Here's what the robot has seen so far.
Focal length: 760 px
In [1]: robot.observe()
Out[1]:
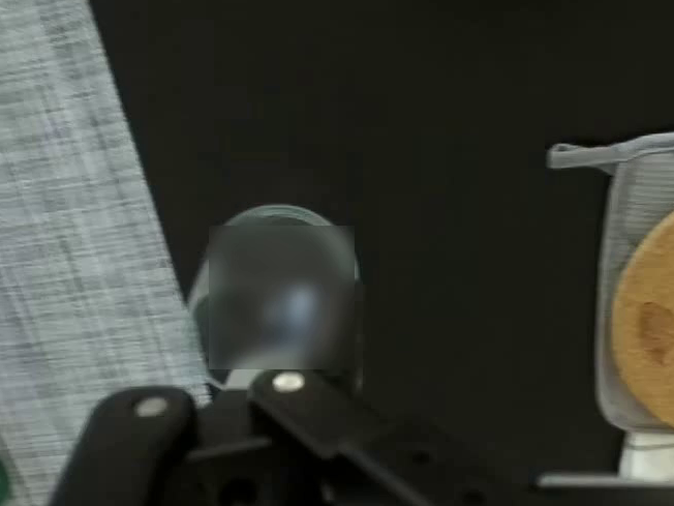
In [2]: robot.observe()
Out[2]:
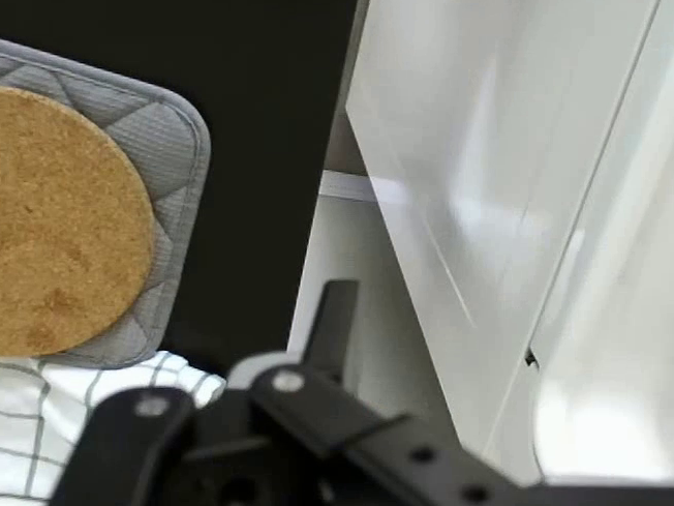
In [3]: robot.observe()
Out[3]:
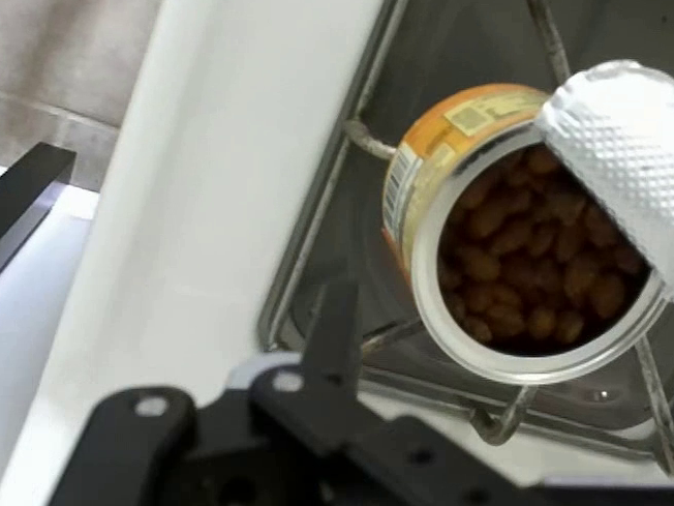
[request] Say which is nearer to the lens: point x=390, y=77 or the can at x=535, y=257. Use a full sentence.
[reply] Comparing point x=390, y=77 with the can at x=535, y=257, the nearer to the camera is the can at x=535, y=257.
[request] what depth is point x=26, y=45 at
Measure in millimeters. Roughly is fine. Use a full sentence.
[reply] The photo places point x=26, y=45 at a depth of 1099 millimetres.
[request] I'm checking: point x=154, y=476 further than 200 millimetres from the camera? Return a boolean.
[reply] false
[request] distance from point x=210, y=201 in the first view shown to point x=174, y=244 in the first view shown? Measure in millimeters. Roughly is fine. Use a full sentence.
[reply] The distance from point x=210, y=201 in the first view shown to point x=174, y=244 in the first view shown is 42 millimetres.
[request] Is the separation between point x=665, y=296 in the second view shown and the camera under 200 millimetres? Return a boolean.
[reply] false
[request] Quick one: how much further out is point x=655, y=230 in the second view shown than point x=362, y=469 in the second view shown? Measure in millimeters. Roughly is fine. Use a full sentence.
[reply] The camera's distance to point x=655, y=230 in the second view shown is greater than its distance to point x=362, y=469 in the second view shown by 283 millimetres.
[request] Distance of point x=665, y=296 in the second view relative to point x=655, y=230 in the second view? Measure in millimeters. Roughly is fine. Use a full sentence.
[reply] Measured in 3D, the distance from point x=655, y=230 in the second view to point x=665, y=296 in the second view is 45 millimetres.
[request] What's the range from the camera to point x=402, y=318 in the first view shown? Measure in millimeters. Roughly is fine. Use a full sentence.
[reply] The photo places point x=402, y=318 in the first view shown at a depth of 502 millimetres.
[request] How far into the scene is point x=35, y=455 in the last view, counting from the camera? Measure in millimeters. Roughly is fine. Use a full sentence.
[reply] The depth of point x=35, y=455 in the last view is 314 millimetres.
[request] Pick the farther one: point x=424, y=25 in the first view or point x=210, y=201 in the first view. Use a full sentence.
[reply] As for point x=424, y=25 in the first view and point x=210, y=201 in the first view, the farther away is point x=210, y=201 in the first view.
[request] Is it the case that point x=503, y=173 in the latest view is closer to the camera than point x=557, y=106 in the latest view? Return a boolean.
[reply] false
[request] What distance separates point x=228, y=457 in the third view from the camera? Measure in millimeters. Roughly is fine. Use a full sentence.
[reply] The distance from the camera to point x=228, y=457 in the third view comes out to 114 millimetres.
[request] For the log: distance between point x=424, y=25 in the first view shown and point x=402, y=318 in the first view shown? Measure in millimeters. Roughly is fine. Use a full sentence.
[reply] The direct distance between point x=424, y=25 in the first view shown and point x=402, y=318 in the first view shown works out to 190 millimetres.
